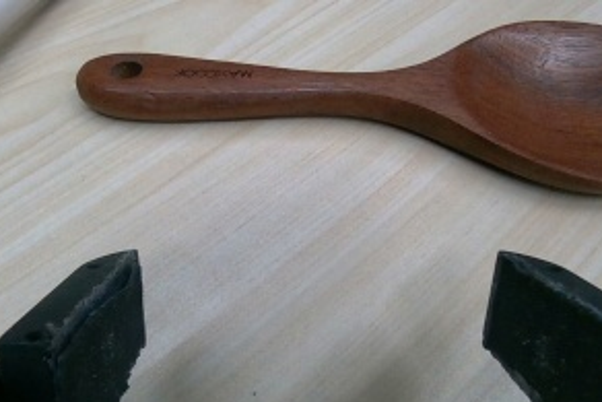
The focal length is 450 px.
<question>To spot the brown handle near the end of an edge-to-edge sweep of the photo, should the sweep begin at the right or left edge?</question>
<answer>right</answer>
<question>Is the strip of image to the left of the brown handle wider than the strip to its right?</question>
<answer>no</answer>
